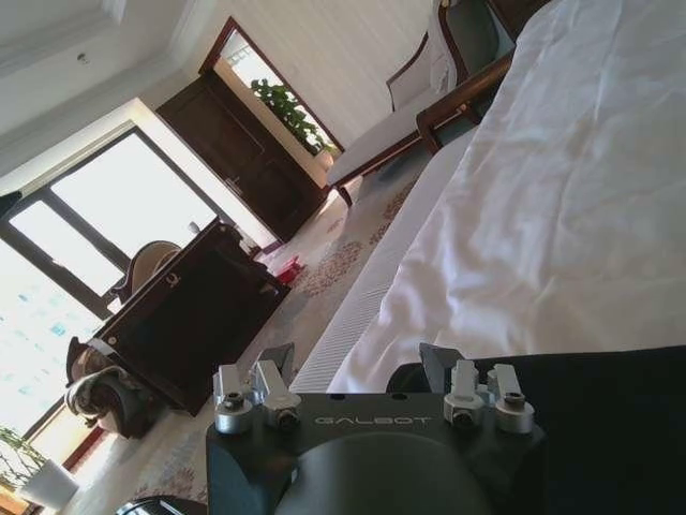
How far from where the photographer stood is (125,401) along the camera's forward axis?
10.234ft

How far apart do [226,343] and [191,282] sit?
537mm

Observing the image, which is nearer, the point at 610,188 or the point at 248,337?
the point at 610,188

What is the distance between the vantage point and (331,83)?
13.410 feet

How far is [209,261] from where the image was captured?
3231mm

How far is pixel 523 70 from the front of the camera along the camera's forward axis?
98.5cm

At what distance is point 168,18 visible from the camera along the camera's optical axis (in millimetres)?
4034

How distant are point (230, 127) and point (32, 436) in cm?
362.1

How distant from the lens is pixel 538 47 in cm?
102.7

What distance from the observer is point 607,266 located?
13.31 inches

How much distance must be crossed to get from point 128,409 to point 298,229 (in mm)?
2712

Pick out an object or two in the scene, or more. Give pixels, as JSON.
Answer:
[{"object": "black cloth", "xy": [611, 420]}]

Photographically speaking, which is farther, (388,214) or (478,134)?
(388,214)

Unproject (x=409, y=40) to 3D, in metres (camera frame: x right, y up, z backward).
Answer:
(0.594, 1.829, -3.456)

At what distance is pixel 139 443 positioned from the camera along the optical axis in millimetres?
3144

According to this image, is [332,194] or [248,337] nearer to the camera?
[248,337]

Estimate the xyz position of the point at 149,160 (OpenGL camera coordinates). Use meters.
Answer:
(-2.172, 1.159, -4.809)

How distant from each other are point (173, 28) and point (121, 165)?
1548 millimetres
